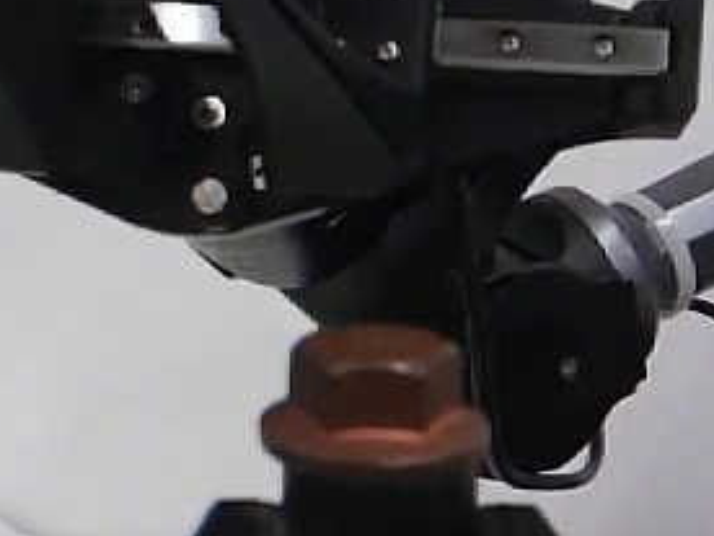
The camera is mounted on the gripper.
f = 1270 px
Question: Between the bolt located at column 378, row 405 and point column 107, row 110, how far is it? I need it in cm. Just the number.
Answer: 11.7

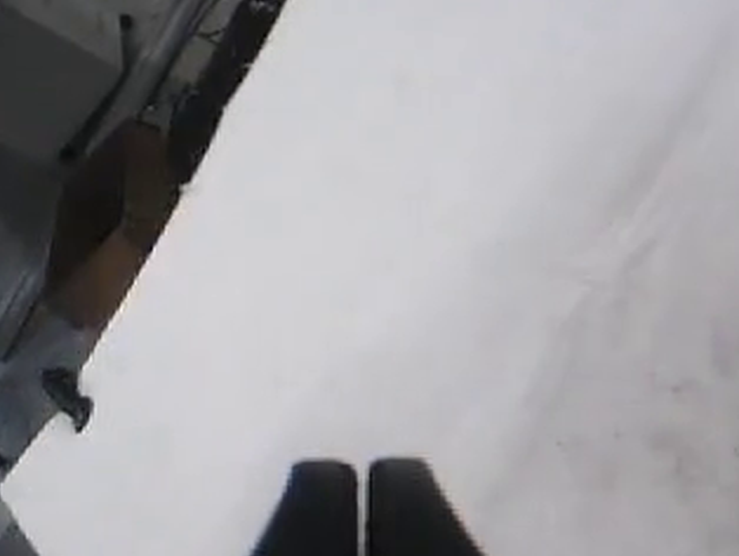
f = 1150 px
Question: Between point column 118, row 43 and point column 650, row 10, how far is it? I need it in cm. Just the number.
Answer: 298.2

